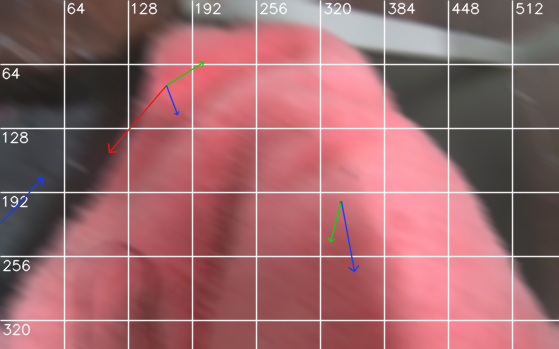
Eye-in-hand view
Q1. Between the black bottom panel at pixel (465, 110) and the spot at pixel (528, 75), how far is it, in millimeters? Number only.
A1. 105

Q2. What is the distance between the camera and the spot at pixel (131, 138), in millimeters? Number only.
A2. 103

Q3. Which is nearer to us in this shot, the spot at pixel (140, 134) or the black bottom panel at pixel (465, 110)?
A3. spot at pixel (140, 134)

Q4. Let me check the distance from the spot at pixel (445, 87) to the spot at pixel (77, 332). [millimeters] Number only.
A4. 190

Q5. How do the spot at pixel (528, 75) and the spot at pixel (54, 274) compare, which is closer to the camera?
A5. spot at pixel (54, 274)

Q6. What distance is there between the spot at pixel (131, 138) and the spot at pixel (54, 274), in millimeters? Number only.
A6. 33

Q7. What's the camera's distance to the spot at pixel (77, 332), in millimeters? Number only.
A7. 81

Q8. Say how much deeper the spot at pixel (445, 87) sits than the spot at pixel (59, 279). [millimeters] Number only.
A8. 122

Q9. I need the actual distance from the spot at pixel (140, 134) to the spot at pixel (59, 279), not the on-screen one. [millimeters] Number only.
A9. 34

